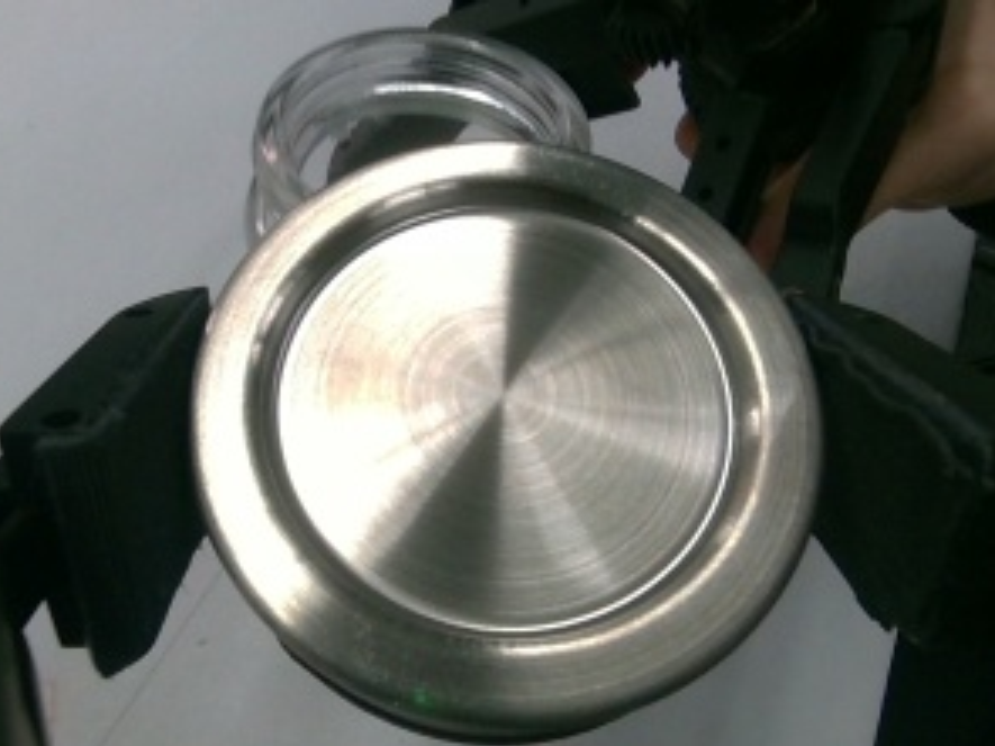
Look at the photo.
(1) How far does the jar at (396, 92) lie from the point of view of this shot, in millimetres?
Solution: 163 mm
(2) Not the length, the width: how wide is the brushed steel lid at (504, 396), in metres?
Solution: 0.070 m
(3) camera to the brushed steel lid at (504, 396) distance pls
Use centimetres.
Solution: 8.6 cm
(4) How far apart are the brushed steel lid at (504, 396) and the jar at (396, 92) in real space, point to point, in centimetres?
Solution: 10.4 cm
